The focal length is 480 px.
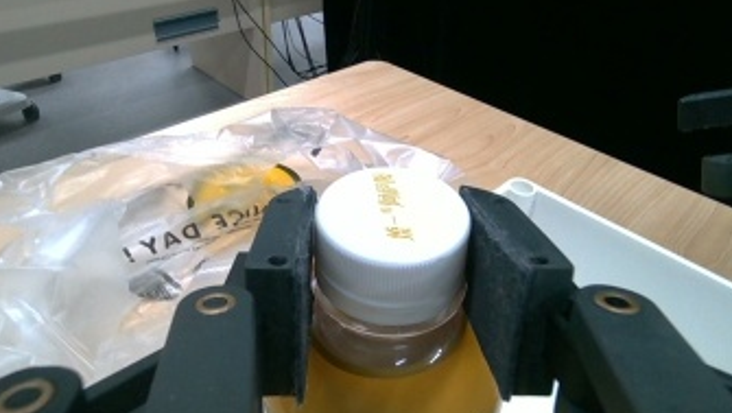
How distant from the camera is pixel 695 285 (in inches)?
10.76

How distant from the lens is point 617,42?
119.5cm

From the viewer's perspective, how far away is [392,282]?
7.6 cm

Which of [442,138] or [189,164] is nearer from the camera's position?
[189,164]

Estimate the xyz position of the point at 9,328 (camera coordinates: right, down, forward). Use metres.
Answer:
(-0.163, 0.056, 0.207)

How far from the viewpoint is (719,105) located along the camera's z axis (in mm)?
342

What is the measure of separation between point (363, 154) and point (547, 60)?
1.162 m

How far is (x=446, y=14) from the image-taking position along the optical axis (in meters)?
1.541

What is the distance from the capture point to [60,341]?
0.696 ft

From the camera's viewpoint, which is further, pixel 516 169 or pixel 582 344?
pixel 516 169

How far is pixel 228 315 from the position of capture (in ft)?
0.205

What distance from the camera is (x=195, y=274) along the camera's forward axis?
34.6cm

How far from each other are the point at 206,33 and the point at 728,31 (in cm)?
137.9

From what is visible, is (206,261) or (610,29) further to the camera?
(610,29)

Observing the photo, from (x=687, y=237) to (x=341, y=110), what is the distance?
368 millimetres

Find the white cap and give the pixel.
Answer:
(396, 237)

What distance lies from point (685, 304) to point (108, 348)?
1.005 feet

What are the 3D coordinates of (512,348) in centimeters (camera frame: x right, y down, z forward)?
(2.2, 2.2, 7.4)
